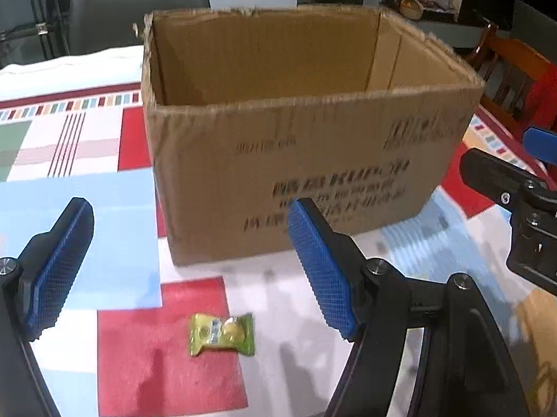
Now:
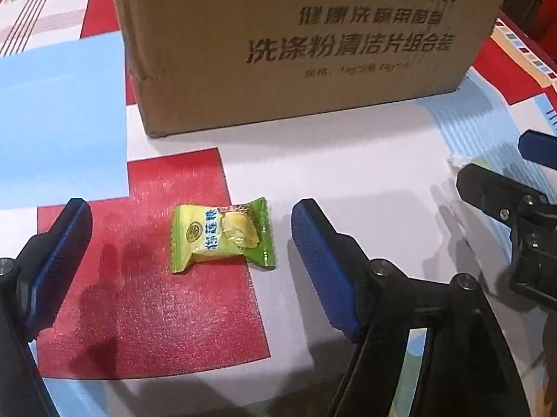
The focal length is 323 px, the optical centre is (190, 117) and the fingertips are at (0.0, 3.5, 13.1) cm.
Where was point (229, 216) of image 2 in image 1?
[227, 323]
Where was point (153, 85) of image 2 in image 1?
[182, 241]
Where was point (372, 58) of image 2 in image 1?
[335, 216]
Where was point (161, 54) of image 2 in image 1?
[188, 225]
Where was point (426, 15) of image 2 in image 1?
[378, 185]
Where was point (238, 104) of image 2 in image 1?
[238, 248]
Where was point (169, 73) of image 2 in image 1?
[192, 234]
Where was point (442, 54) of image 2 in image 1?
[398, 200]
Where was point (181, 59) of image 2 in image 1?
[201, 228]
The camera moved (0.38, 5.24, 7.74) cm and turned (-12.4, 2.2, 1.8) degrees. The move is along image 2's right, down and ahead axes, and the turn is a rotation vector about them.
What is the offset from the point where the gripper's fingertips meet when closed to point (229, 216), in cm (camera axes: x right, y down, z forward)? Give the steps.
Match in image 1: (227, 323)
Lens distortion: too large to triangulate
Depth by eye ≈ 12.9 cm
Right of the camera ≈ 1.6 cm
Down from the camera ≈ 4.1 cm
From the fingertips = (right, down, depth) - fingertips = (1.6, 4.1, 12.9) - (0.0, 3.5, 13.1) = (1.6, 0.6, -0.2) cm
Is that point where the fingertips would close? yes
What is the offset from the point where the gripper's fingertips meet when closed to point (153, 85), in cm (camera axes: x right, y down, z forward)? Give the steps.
Match in image 1: (182, 241)
Lens distortion: too large to triangulate
Depth by eye ≈ 14.3 cm
Right of the camera = (x - centre x) × depth / focal length = (153 - 190) × 14.3 / 323 = -1.6 cm
Down from the camera = (y - centre y) × depth / focal length = (85 - 117) × 14.3 / 323 = -1.4 cm
From the fingertips = (right, down, depth) - fingertips = (-1.6, -1.4, 14.3) - (0.0, 3.5, 13.1) = (-1.6, -4.9, 1.2) cm
Is that point where the fingertips would close? no
